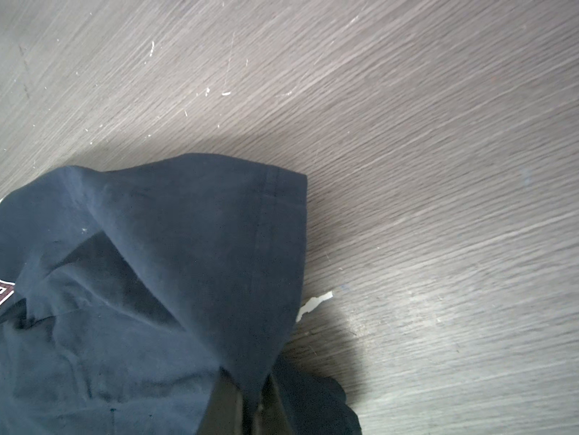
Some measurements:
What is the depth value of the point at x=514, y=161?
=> 15.0 cm
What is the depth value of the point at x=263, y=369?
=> 8.4 cm
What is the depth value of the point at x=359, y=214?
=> 17.0 cm
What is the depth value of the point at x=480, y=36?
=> 15.1 cm
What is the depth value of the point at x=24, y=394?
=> 17.8 cm
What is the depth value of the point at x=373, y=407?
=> 17.4 cm
